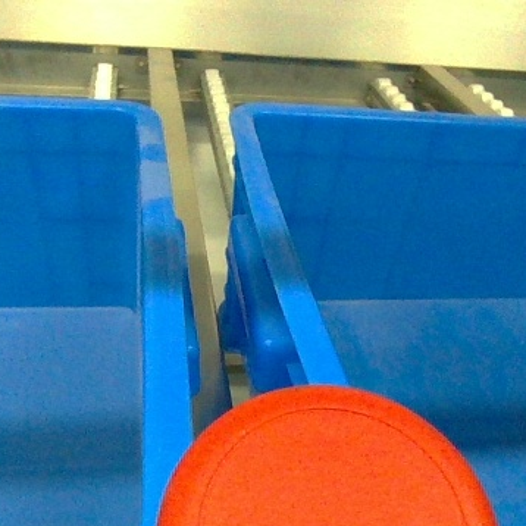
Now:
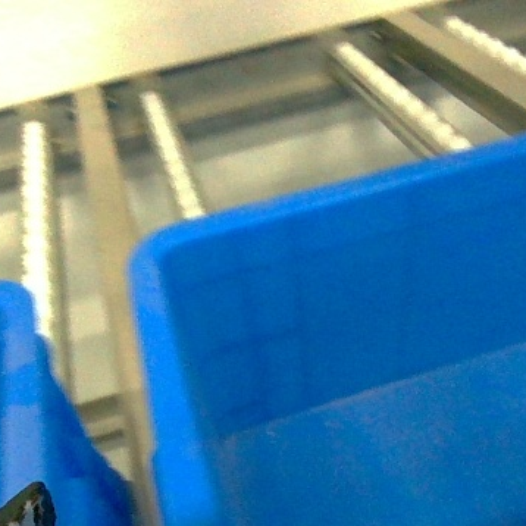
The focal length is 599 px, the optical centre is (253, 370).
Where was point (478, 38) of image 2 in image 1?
[494, 103]
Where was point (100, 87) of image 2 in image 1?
[172, 51]
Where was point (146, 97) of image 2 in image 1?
[209, 71]
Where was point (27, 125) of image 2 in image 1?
[99, 65]
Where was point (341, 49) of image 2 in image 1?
[381, 82]
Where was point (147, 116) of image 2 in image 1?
[207, 87]
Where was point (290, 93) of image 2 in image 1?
[329, 104]
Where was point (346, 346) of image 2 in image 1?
[353, 250]
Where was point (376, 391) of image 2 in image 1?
[364, 302]
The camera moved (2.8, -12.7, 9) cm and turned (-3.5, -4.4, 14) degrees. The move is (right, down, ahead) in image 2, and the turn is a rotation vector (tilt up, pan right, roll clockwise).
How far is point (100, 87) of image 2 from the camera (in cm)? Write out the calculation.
Match in image 1: (172, 51)
Lens distortion: small
With the camera's turn undone = (172, 51) rotated by (3.5, 4.4, -14) degrees = (135, 32)
Disparity in y = 32 - 87 = -55 px
Pixels from centre = 32 - 370 = -338 px
Depth = (focal length × move down - pixels from centre × move ahead) / disparity = (599 × (-12.7) - (-338) × 9) / (-55) = (-7607.3 - (-3042)) / (-55) = -4565.3 / (-55) = 83.0 cm
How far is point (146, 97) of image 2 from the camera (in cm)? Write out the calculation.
Match in image 1: (209, 71)
Lens distortion: small
With the camera's turn undone = (209, 71) rotated by (3.5, 4.4, -14) degrees = (177, 41)
Disparity in y = 41 - 97 = -56 px
Pixels from centre = 41 - 370 = -329 px
Depth = (focal length × move down - pixels from centre × move ahead) / disparity = (599 × (-12.7) - (-329) × 9) / (-56) = (-7607.3 - (-2961)) / (-56) = -4646.3 / (-56) = 83.0 cm
